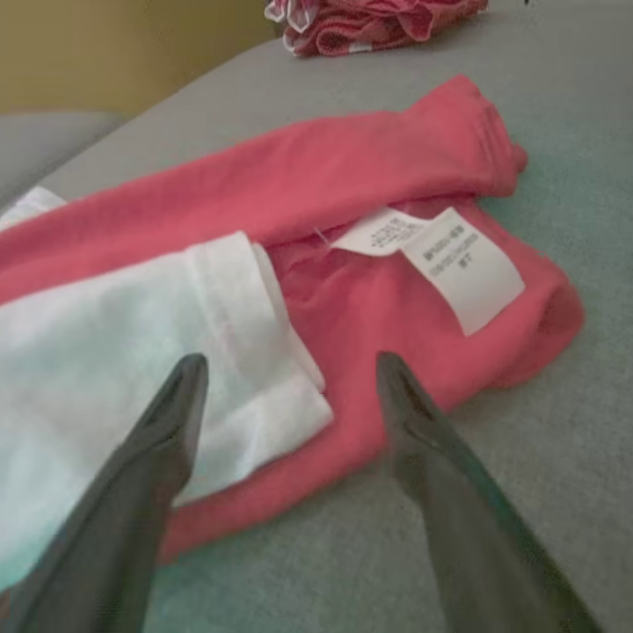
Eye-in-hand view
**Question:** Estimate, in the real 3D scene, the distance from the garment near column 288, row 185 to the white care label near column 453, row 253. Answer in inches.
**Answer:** ~3 in

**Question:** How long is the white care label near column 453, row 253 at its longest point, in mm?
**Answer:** 33 mm or so.

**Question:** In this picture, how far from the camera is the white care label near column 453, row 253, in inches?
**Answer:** That's 5 in.

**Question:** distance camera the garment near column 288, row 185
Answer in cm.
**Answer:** 16 cm, roughly.

